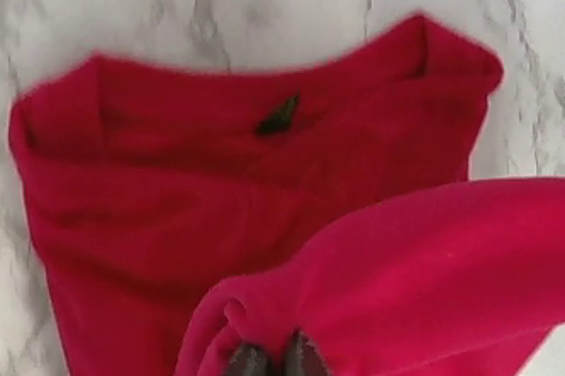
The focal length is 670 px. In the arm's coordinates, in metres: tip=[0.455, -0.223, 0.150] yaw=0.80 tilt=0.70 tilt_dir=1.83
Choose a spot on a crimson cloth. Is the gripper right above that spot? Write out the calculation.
Crimson cloth: pixel (195, 229)
Where the gripper would land: (152, 229)
Gap right in the picture ≈ 0.017 m
Gap up in the picture ≈ -0.003 m
Picture right, in the arm's axes = (cos(yaw), sin(yaw)) = (cos(0.80), sin(0.80)) = (0.697, 0.717)
Picture up, in the arm's axes = (-sin(yaw), cos(yaw)) = (-0.717, 0.697)
Move = gap right * picture right + gap up * picture up = 0.017 * (0.697, 0.717) + (-0.003) * (-0.717, 0.697) = (0.014, 0.010) m
Target = tip + move = (0.455, -0.223) + (0.014, 0.010) = (0.469, -0.213) m
Distance to move = sqrt(0.014^2 + 0.010^2) = 0.017 m
Lined up (within 0.02 m)? 0.017 < 0.02, so yes
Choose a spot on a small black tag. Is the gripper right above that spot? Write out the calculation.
Small black tag: pixel (279, 119)
Where the gripper would land: (152, 229)
Gap right in the picture ≈ 0.056 m
Gap up in the picture ≈ 0.038 m
Picture right, in the arm's axes = (cos(yaw), sin(yaw)) = (cos(0.80), sin(0.80)) = (0.697, 0.717)
Picture up, in the arm's axes = (-sin(yaw), cos(yaw)) = (-0.717, 0.697)
Move = gap right * picture right + gap up * picture up = 0.056 * (0.697, 0.717) + 0.038 * (-0.717, 0.697) = (0.012, 0.067) m
Target = tip + move = (0.455, -0.223) + (0.012, 0.067) = (0.467, -0.156) m
Distance to move = sqrt(0.012^2 + 0.067^2) = 0.068 m
Lined up (within 0.02 m)? 0.068 >= 0.02, so no
